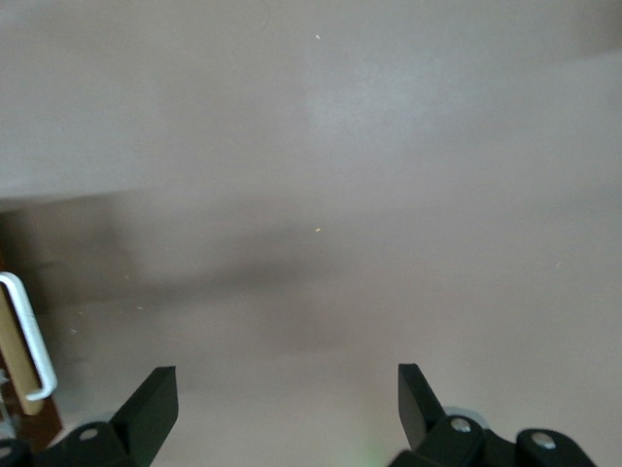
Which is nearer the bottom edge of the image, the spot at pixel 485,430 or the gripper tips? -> The spot at pixel 485,430
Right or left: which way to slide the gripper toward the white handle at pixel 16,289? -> Left
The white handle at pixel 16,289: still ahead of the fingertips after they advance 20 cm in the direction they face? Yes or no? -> Yes
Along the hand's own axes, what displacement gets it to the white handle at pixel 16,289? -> Left 33.9 cm; down 3.7 cm; forward 27.8 cm
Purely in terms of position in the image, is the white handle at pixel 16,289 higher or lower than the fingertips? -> Higher
